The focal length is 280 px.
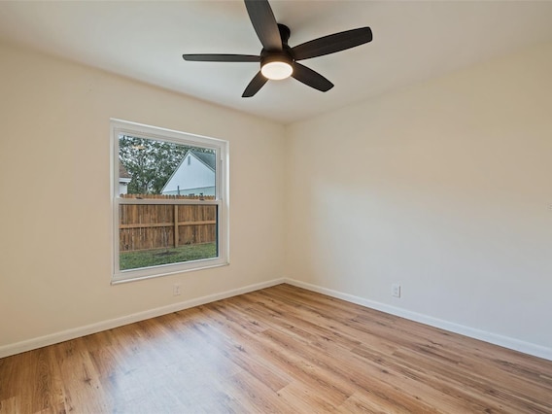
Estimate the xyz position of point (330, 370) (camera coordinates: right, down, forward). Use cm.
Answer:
(40, 119, 203)

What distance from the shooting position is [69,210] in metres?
2.46

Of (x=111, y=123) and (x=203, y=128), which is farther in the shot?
(x=203, y=128)

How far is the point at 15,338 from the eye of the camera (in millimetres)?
2216

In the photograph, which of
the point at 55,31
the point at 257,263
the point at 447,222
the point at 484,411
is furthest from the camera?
the point at 257,263

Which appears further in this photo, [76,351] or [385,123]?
[385,123]

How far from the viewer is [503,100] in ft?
7.91

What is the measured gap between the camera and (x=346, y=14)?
73.4 inches

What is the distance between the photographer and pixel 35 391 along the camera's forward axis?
1782mm

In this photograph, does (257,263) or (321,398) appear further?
(257,263)

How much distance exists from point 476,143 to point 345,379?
229 cm

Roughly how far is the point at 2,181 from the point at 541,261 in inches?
170

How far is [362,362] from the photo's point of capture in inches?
84.3

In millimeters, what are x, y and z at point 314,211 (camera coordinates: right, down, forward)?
(536, 60, 3934)

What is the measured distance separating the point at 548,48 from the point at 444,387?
265 cm

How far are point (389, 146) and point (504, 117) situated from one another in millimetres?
1011

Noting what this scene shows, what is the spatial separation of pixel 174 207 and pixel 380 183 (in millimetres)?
2396

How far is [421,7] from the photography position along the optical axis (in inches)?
71.6

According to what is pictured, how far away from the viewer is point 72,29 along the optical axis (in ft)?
6.60

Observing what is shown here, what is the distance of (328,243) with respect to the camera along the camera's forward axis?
3.75 metres

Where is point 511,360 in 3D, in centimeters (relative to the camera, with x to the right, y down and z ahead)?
(183, 119, 220)

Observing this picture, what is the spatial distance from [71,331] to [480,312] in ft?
12.0

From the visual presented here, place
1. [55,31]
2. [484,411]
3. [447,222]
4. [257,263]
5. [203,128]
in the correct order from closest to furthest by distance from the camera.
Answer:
[484,411] < [55,31] < [447,222] < [203,128] < [257,263]
